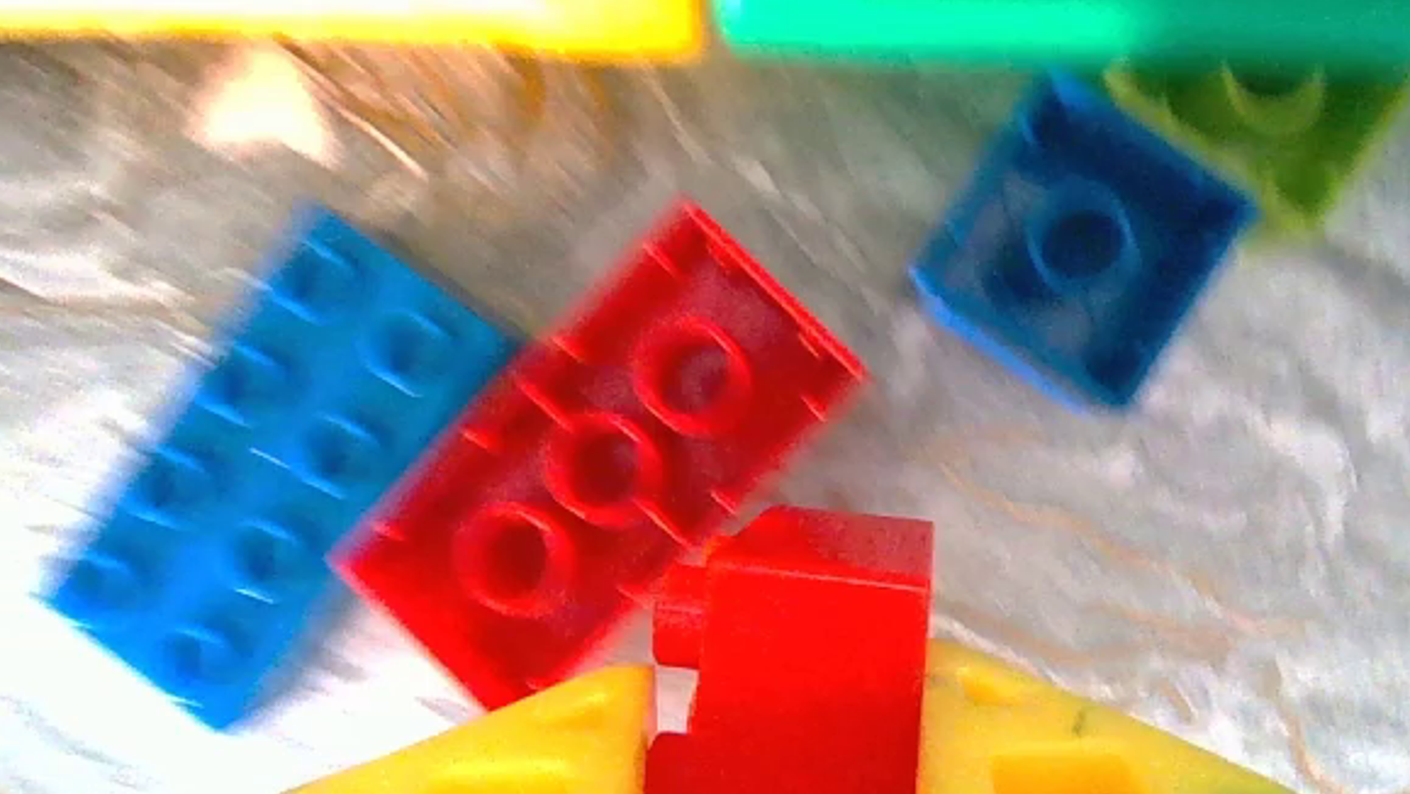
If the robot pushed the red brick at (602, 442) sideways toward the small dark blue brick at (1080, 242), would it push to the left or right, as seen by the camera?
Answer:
right
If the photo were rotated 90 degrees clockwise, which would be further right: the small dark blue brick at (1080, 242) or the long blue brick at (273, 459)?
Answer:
the small dark blue brick
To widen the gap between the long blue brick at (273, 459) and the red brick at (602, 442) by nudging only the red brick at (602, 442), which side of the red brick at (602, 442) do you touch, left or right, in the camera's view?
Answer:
left
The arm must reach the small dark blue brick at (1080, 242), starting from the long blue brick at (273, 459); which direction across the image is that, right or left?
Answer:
right
